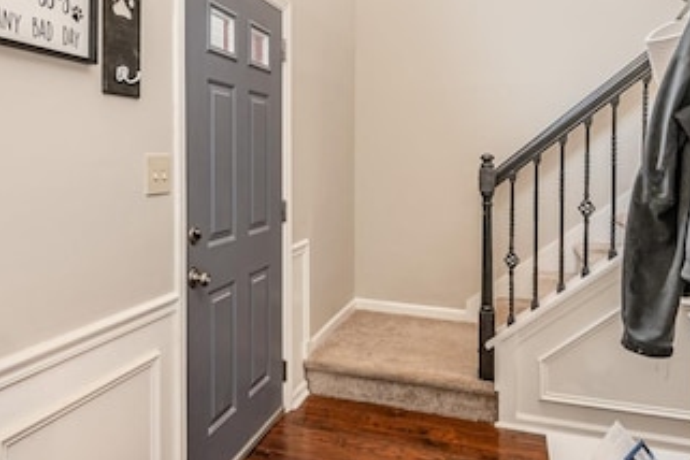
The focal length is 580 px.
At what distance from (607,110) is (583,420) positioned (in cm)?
175

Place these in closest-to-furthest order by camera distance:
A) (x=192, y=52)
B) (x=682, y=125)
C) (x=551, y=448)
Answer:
(x=682, y=125) < (x=551, y=448) < (x=192, y=52)

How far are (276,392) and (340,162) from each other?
1.57 metres

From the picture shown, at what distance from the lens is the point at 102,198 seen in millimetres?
1541

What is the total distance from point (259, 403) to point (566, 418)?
4.66ft

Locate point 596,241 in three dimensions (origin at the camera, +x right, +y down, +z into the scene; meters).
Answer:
(1.50, 0.04, 3.73)

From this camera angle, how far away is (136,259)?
171cm

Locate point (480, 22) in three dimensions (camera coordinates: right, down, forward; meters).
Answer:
(0.88, -1.39, 3.80)

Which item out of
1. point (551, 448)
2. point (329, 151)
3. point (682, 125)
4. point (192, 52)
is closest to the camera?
point (682, 125)

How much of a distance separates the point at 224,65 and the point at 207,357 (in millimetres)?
1110

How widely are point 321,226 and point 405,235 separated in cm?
86

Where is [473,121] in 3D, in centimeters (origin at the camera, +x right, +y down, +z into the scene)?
(84, -74, 389)

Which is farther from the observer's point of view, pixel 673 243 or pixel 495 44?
pixel 495 44

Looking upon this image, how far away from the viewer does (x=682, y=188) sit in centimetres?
120

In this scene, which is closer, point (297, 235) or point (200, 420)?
point (200, 420)

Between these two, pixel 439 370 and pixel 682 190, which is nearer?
pixel 682 190

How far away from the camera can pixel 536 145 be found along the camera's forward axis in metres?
2.87

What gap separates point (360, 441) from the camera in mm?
2777

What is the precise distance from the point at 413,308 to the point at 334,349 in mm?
928

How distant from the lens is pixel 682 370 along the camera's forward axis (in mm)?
2738

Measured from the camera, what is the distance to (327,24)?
341 centimetres

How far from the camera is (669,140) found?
1170mm

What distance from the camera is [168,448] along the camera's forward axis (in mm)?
1947
